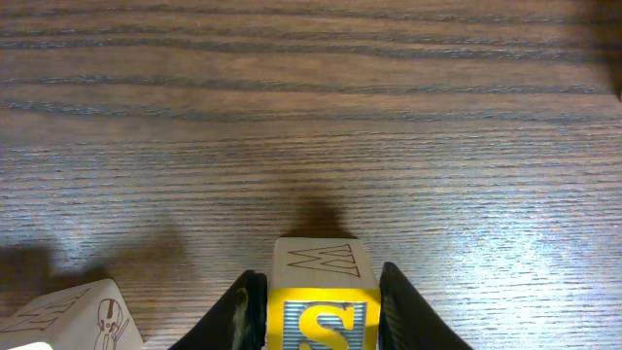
**Question:** Can you tell how far the wooden cube located at [325, 292] is from the camera? Write numbers in words.
**Answer:** Eight centimetres

